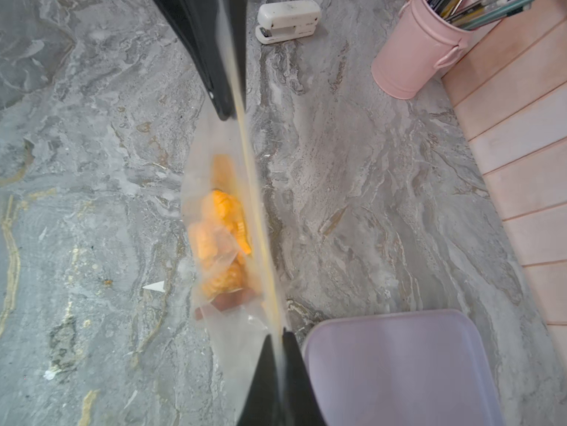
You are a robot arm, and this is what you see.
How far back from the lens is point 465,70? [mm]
451 millimetres

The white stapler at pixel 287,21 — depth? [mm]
363 millimetres

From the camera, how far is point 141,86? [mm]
305 millimetres

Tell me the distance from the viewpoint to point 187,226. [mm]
264 millimetres

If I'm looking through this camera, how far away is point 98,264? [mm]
234 millimetres

